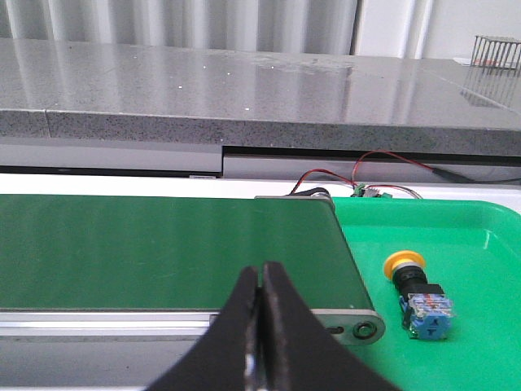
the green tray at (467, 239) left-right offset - right: 23.8 cm
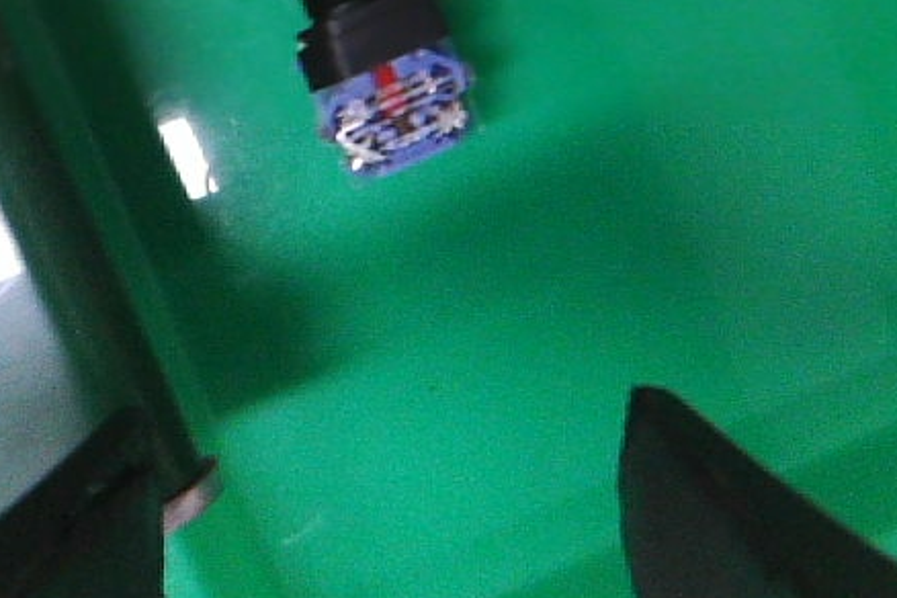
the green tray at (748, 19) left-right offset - right: 8.9 cm
